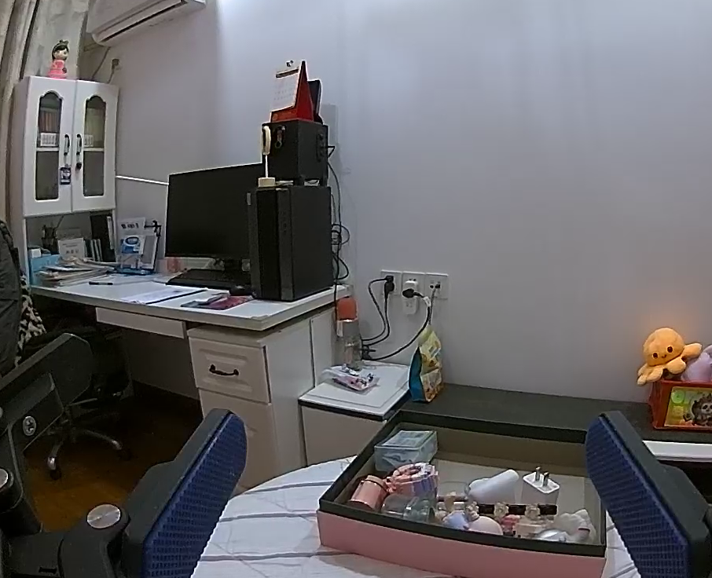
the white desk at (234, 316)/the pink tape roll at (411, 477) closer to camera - The pink tape roll
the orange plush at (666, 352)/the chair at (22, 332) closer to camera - The orange plush
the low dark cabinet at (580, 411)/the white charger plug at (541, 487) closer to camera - The white charger plug
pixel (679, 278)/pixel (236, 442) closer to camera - Pixel (236, 442)
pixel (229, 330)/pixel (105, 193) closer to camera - Pixel (229, 330)
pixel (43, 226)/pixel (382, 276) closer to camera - Pixel (382, 276)
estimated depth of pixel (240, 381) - 139 cm
